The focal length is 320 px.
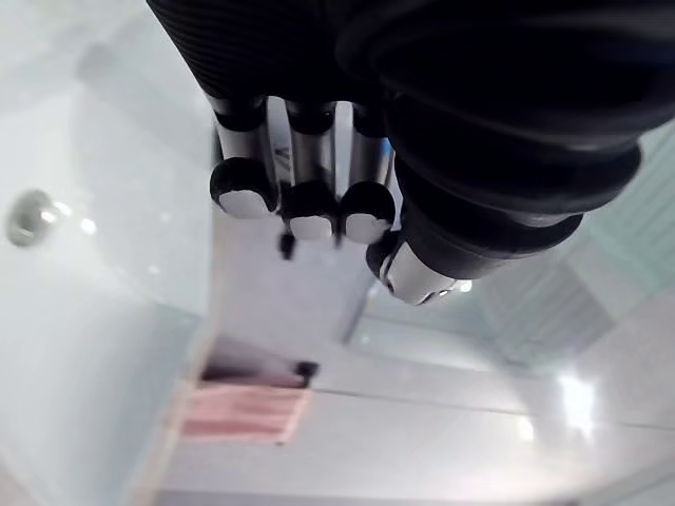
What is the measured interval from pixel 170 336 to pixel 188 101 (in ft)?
0.997

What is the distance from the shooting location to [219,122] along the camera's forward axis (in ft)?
0.341

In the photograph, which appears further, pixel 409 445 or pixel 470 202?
pixel 409 445

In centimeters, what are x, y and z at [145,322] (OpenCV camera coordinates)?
(-27.1, 7.8, 42.2)

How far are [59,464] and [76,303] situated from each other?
0.516 feet

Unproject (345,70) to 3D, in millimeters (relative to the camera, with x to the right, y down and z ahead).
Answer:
(0, -37, 59)

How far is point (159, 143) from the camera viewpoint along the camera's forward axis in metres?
0.311

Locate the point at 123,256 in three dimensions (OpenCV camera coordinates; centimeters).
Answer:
(-26.9, -0.9, 37.9)

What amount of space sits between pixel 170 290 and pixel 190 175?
17.9 centimetres

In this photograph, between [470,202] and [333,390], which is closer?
[470,202]

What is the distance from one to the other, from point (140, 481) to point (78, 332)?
0.180 metres

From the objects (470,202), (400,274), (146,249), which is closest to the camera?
(470,202)

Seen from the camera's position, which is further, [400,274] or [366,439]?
[366,439]

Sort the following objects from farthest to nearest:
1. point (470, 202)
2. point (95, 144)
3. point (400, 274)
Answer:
1. point (95, 144)
2. point (400, 274)
3. point (470, 202)

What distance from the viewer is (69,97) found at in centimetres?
26.0

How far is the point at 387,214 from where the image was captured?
11.0cm

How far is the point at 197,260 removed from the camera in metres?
0.418

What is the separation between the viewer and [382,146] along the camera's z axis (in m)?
0.107

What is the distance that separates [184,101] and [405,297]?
0.945 ft

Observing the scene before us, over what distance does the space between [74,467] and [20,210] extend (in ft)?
0.774

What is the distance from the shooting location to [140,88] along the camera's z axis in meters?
0.277

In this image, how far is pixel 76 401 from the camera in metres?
0.317

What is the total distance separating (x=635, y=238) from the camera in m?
0.585
